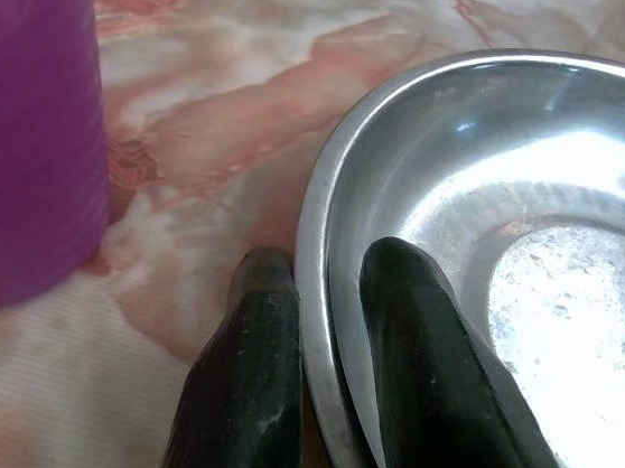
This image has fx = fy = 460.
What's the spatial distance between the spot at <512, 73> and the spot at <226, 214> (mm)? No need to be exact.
~109 mm
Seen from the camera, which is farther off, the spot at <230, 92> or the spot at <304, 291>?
the spot at <230, 92>
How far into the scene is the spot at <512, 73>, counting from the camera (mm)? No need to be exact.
~157 mm
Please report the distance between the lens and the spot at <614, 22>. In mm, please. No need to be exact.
~277 mm
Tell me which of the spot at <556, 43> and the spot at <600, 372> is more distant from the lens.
the spot at <556, 43>
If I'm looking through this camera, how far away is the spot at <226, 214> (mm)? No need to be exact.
~136 mm
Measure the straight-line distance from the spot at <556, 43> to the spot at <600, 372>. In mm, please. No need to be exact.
~192 mm
